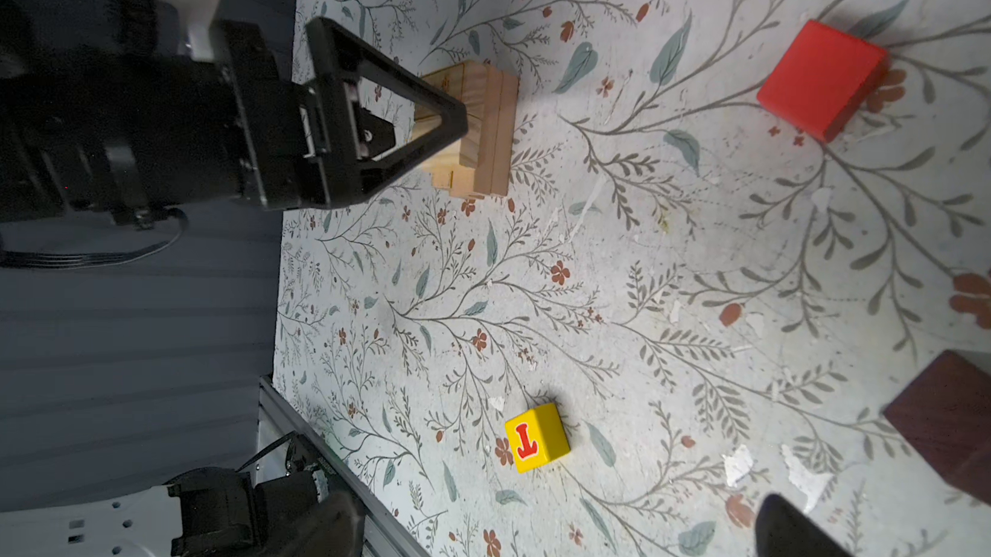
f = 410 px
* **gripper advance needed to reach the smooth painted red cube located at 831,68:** 3.9 inches
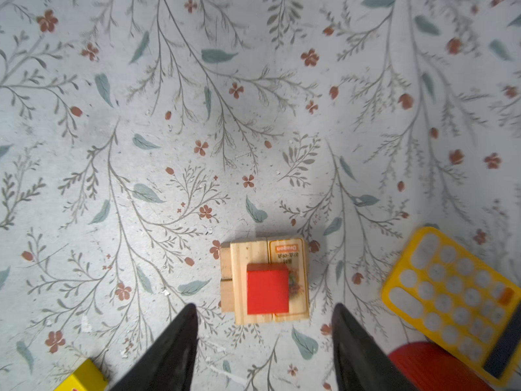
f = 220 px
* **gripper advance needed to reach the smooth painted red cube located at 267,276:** 2.0 inches
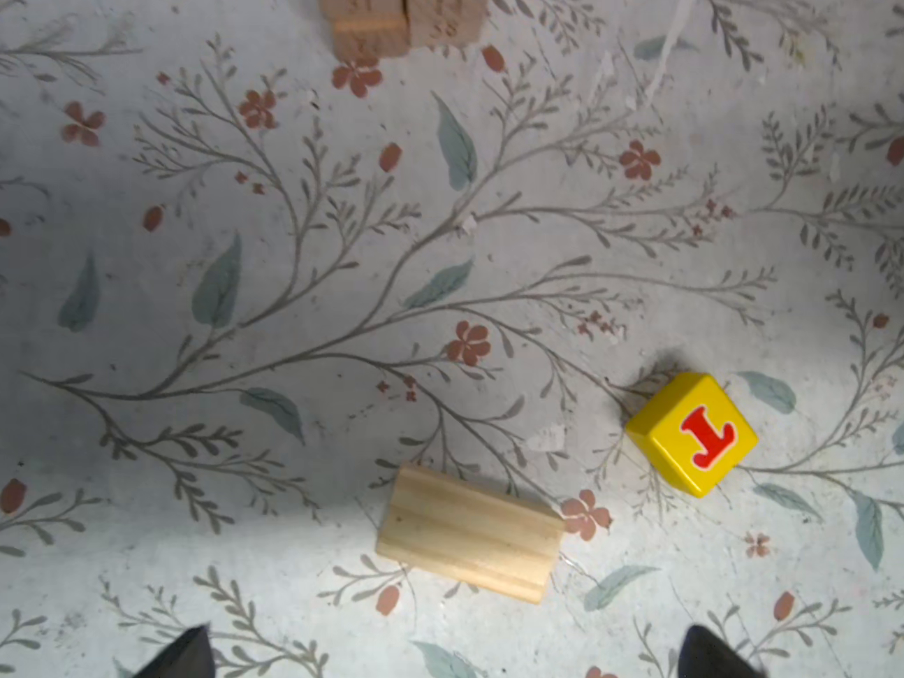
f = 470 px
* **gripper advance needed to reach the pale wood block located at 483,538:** 2.4 inches
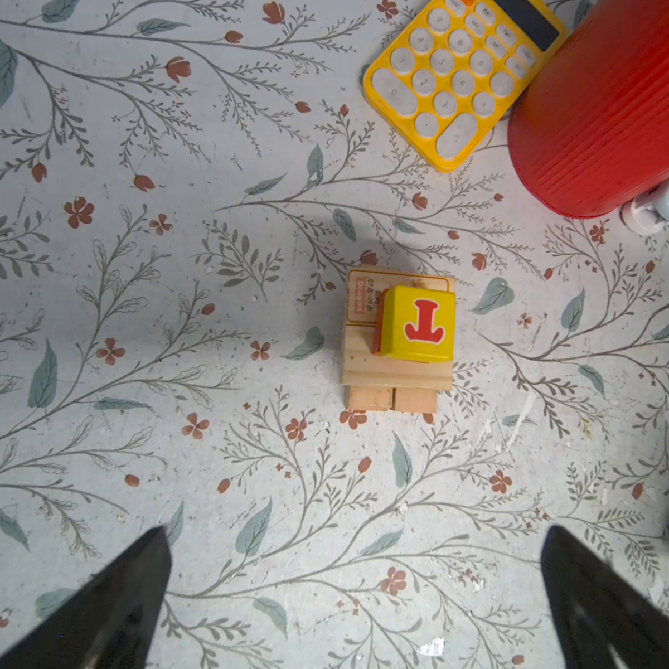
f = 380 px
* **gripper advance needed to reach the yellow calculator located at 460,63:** 9.7 inches
